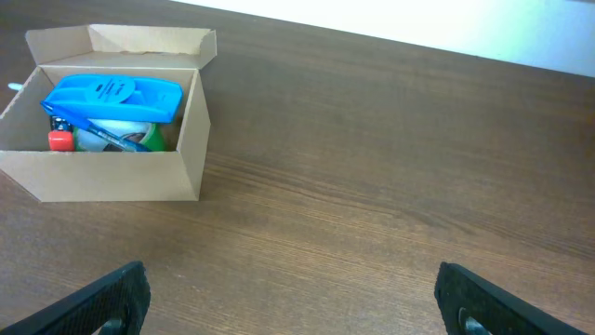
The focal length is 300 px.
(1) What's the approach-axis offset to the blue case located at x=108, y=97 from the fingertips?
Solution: Around 0.265 meters to go.
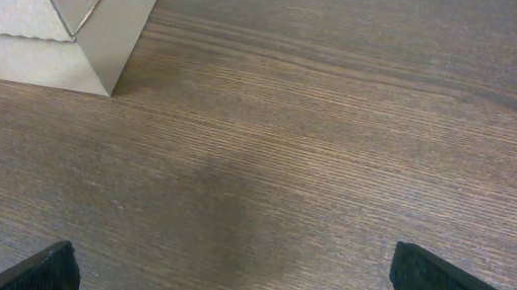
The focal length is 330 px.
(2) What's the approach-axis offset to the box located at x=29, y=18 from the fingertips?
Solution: Around 0.128 meters to go.
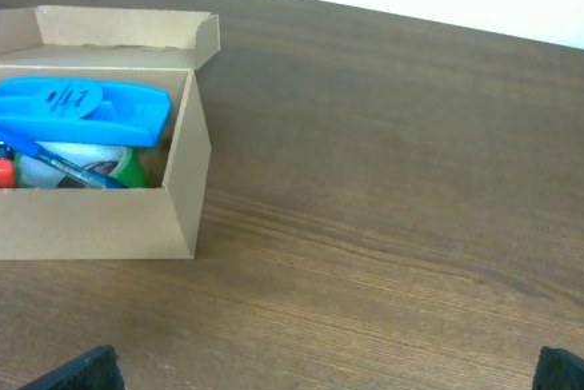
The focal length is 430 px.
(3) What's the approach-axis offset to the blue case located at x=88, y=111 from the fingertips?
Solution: Around 0.264 meters to go.
